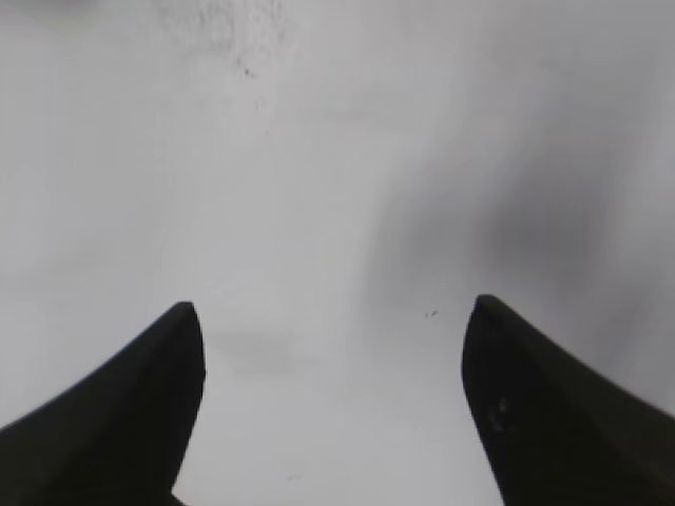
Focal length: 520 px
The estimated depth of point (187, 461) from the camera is 13.3 inches.
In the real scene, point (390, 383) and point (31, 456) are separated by 10.1 inches, point to point.
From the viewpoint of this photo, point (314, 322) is 11.7 inches away.
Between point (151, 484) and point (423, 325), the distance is 8.4 inches.
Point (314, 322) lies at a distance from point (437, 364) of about 2.9 inches.
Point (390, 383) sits 12.0 inches from the camera.
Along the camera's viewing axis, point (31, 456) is 2.5 inches out.
